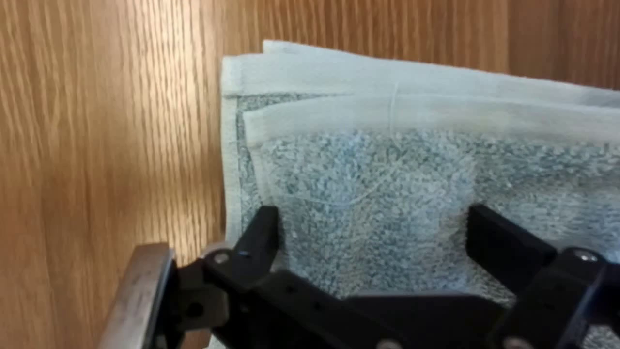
Operator: Roughly how far is the spot at 20,70 from the spot at 138,53 in the actual scene? Use a full sentence.
Robot: Going straight from the spot at 20,70 to the spot at 138,53 covers 1.9 in.
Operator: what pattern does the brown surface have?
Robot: It has streaky wood grain running along it.
Operator: How far off is the spot at 76,57 from the cloth at 363,160? Use a full sentence.
Robot: The spot at 76,57 lies at a distance from the cloth at 363,160 of about 4.9 in.
Operator: does the cloth at 363,160 exceed 3.8 in in distance from the camera
Robot: yes
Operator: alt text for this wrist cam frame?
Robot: A black gripper reaches over a folded grey towel on a brown wooden surface.
Operator: How far is the spot at 138,53 from me, looking through this camera? Use a full sentence.
Robot: Along the camera's viewing axis, the spot at 138,53 is 5.8 in out.
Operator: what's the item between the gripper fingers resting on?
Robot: a wood-grain surface
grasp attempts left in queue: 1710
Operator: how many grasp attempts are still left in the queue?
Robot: There are 1710 grasp attempts left in the queue.
